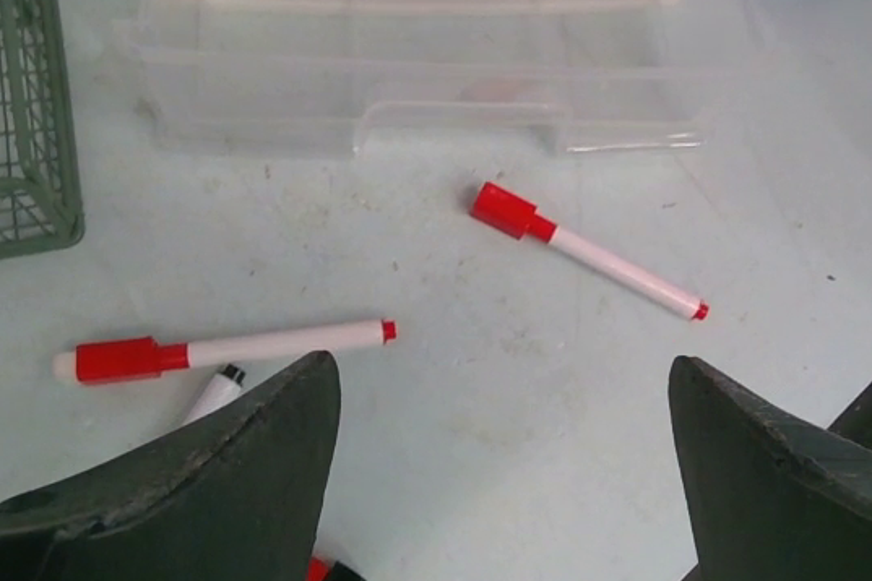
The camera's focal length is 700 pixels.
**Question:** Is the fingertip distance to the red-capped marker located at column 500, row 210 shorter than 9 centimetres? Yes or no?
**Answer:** no

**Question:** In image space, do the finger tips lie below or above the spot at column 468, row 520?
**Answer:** above

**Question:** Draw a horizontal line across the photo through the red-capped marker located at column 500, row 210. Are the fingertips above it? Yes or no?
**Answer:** no

